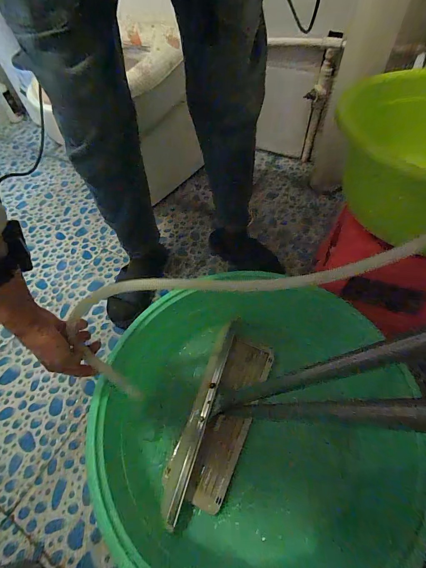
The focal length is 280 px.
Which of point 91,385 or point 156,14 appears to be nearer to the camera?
point 91,385

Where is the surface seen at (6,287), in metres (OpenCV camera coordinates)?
(-0.252, 0.005, 0.343)

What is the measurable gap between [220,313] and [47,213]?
793mm

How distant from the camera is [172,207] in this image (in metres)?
1.006

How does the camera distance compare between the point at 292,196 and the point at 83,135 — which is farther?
the point at 292,196

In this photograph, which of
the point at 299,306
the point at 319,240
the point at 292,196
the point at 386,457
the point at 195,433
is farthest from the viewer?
the point at 292,196

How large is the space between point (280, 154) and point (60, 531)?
132.8cm

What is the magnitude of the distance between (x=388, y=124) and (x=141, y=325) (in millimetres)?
810

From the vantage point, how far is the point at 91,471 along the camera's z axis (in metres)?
0.415

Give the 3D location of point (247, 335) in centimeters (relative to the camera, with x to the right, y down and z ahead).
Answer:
(8.0, 12.1, 65.9)

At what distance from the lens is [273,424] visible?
1.884 feet

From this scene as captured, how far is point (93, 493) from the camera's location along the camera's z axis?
1.312 feet

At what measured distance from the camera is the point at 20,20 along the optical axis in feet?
1.226

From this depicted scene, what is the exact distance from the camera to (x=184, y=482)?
1.621 feet

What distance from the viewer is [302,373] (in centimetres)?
60.3

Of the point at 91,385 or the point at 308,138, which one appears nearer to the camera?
the point at 91,385

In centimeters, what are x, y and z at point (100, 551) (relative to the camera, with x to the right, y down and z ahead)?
(-19.8, 47.3, 49.8)

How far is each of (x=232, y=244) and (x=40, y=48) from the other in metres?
0.581

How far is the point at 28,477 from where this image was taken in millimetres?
569

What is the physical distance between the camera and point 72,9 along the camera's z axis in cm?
37.0

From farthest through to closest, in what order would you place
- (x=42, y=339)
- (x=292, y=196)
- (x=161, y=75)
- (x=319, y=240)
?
1. (x=292, y=196)
2. (x=319, y=240)
3. (x=161, y=75)
4. (x=42, y=339)

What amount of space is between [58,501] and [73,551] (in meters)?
0.086

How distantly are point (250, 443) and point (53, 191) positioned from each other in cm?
111.3
